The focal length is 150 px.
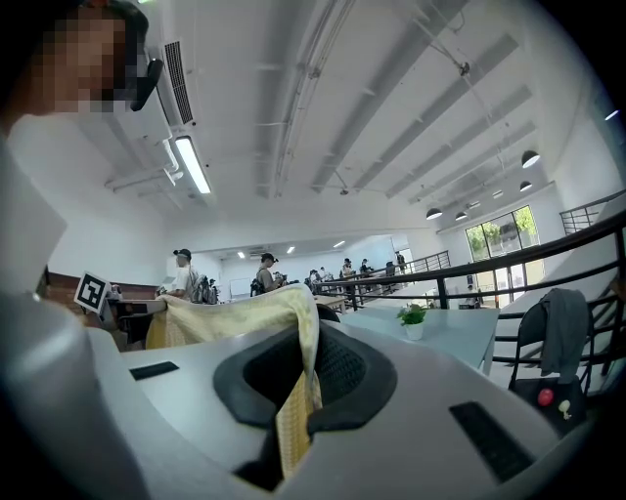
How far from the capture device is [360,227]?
4.486 metres

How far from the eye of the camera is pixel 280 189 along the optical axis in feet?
11.397

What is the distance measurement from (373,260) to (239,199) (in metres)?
5.287

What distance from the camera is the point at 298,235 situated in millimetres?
3785

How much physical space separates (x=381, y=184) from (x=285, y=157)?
3.581 metres

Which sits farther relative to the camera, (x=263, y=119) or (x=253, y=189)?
(x=253, y=189)

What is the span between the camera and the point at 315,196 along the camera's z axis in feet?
13.799

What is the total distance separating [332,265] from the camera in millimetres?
6236

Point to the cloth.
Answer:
(293,415)

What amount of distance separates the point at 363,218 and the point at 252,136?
12.510 ft

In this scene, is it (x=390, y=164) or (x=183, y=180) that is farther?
(x=390, y=164)

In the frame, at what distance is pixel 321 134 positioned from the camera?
2419mm

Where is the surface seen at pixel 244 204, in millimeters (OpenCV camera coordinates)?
(-1715, -1108, 3499)

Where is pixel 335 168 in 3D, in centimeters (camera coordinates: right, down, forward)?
(57.6, -187.7, 321.3)

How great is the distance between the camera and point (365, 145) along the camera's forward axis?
9.642ft

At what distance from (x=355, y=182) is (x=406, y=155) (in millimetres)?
1676

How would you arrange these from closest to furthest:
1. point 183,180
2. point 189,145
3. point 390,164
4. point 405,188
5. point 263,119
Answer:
point 189,145, point 263,119, point 183,180, point 390,164, point 405,188

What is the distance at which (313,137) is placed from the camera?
8.035 feet
